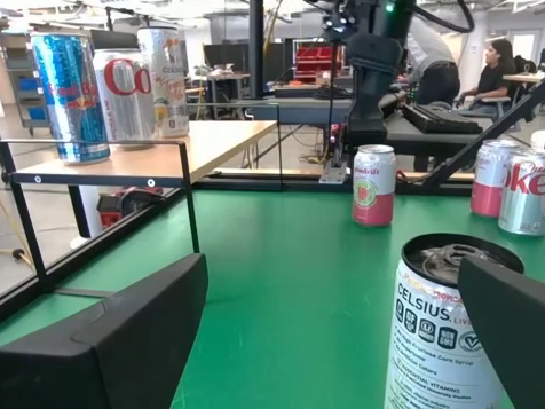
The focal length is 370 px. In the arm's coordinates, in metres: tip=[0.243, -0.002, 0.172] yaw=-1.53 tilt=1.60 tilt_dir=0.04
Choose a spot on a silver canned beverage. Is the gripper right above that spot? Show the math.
Silver canned beverage: at (123, 76)
Going straight down, the gripper lands: below the picture
Gap right in the picture ≈ -0.227 m
Gap up in the picture ≈ 0.371 m
Picture right, in the arm's axes = (cos(yaw), sin(yaw)) = (cos(-1.53), sin(-1.53)) = (0.041, -0.999)
Picture up, in the arm's axes = (-sin(yaw), cos(yaw)) = (0.999, 0.041)
Move = gap right × picture right + gap up × picture up = -0.227 × (0.041, -0.999) + 0.371 × (0.999, 0.041) = (0.361, 0.242) m
Goal = tip + move = (0.243, -0.002) + (0.361, 0.242) = (0.604, 0.240) m
Length of the move = √(0.361² + 0.242²) = 0.435 m
Lined up (within 0.02 m)? 0.435 ≥ 0.02, so no
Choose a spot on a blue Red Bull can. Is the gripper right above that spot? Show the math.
Blue Red Bull can: at (62, 49)
Going straight down, the gripper lands: below the picture
Gap right in the picture ≈ -0.247 m
Gap up in the picture ≈ 0.291 m
Picture right, in the arm's axes = (cos(yaw), sin(yaw)) = (cos(-1.53), sin(-1.53)) = (0.041, -0.999)
Picture up, in the arm's axes = (-sin(yaw), cos(yaw)) = (0.999, 0.041)
Move = gap right × picture right + gap up × picture up = -0.247 × (0.041, -0.999) + 0.291 × (0.999, 0.041) = (0.281, 0.259) m
Goal = tip + move = (0.243, -0.002) + (0.281, 0.259) = (0.524, 0.257) m
Length of the move = √(0.281² + 0.259²) = 0.382 m
Lined up (within 0.02 m)? 0.382 ≥ 0.02, so no
